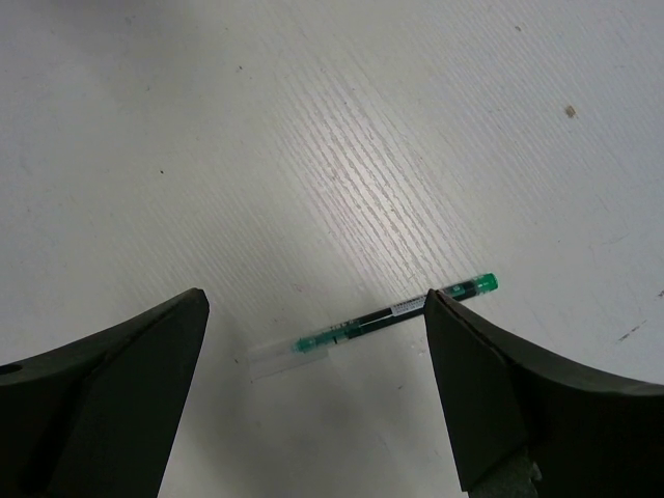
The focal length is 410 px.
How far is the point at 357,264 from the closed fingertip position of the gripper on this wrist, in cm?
7.8

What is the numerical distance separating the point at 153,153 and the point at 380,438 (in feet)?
0.665

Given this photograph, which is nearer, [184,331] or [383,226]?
[184,331]

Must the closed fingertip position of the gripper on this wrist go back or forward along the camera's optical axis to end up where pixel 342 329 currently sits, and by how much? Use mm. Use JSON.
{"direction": "forward", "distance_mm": 74}

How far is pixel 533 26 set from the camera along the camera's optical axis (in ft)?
0.745

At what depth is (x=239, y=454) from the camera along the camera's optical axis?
0.728ft

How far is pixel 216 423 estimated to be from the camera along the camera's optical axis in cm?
22.3

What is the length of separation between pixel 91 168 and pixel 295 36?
137 mm

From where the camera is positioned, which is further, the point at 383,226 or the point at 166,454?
the point at 383,226

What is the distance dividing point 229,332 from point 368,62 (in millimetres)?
170

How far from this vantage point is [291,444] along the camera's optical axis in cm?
22.2

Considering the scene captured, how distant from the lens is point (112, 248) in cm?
22.6

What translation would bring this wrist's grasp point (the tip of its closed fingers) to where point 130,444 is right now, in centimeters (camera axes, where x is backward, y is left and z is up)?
(5.4, 4.2, -2.8)

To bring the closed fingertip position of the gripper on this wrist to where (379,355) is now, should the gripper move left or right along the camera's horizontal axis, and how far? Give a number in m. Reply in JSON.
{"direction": "right", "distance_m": 0.032}

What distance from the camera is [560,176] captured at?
0.736ft

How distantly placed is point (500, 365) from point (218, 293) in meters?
0.171

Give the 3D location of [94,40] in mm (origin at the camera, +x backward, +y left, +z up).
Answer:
(-230, 136, 123)

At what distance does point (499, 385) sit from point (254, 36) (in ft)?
0.732

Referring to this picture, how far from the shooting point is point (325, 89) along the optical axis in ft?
0.747

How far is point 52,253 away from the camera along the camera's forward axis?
0.744ft

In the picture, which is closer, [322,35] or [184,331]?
[184,331]

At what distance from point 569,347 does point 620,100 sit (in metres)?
0.141

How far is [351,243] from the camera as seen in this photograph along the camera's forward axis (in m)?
0.225

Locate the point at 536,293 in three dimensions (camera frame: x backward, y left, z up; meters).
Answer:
(-0.223, -0.113, -0.021)

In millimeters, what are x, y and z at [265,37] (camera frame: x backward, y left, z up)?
(-229, 38, 123)
